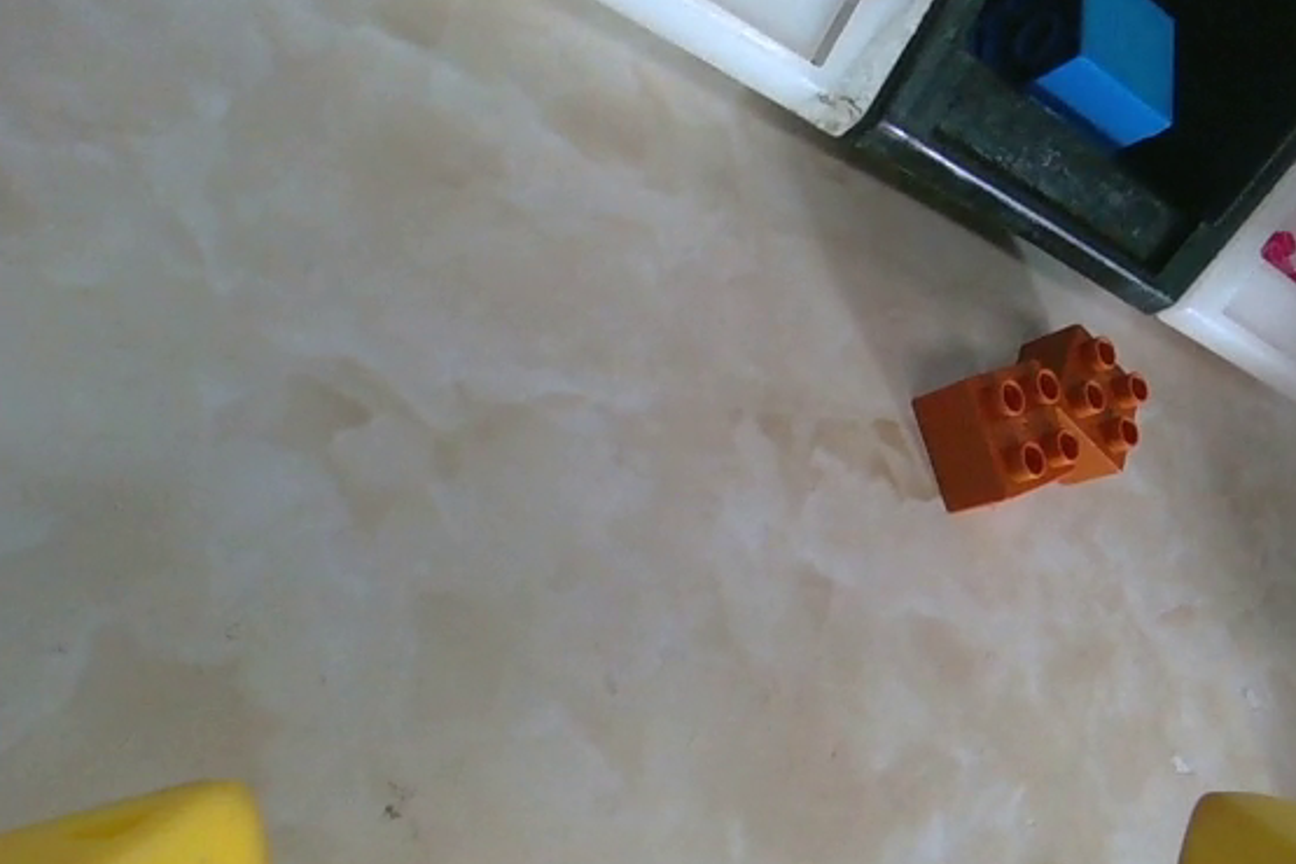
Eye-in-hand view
### Give me the width of the orange-brown lego at (1007, 433), please.
33mm.

### For this image, determine the depth of the orange-brown lego at (1007, 433).
228mm.

